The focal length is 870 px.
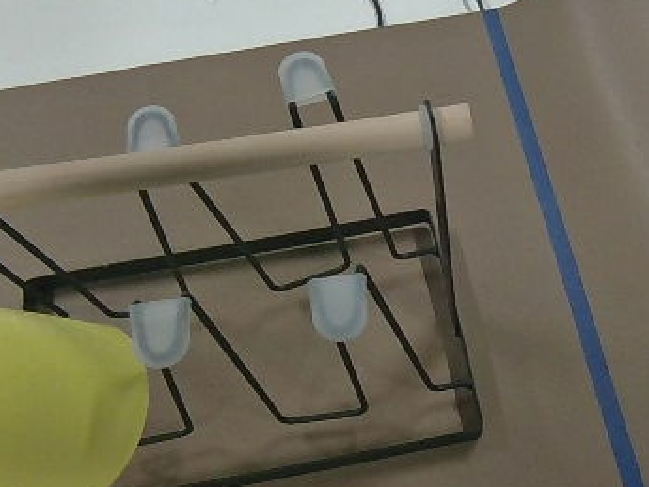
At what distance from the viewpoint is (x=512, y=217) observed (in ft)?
1.622

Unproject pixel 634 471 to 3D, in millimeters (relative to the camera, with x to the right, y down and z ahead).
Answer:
(151, 112, 412)

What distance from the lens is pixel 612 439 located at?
1.383ft

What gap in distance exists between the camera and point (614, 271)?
46.7 cm

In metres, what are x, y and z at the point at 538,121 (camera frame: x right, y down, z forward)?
(0.131, -0.075, 0.526)

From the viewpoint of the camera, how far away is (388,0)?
2.431ft

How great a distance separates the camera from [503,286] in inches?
18.62

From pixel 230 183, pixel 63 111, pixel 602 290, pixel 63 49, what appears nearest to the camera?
pixel 602 290

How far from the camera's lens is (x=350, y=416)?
17.60 inches

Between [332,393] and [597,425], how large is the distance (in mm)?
136

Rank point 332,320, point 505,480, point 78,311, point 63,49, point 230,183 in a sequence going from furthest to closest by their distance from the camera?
point 63,49 → point 230,183 → point 78,311 → point 505,480 → point 332,320

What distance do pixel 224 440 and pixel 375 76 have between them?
9.85 inches

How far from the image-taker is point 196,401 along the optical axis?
466 mm

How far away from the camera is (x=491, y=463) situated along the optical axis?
0.426m

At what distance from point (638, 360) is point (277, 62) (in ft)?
0.986

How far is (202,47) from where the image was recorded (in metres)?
0.743

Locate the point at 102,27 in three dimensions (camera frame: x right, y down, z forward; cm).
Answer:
(-18.6, -18.4, 77.0)

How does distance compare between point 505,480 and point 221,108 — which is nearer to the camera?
point 505,480

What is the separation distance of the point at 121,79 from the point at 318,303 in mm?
339

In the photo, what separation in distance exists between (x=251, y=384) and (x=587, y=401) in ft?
0.574

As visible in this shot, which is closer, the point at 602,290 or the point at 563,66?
the point at 602,290

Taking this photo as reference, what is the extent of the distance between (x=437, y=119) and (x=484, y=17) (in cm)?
29.2

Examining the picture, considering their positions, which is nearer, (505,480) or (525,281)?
(505,480)
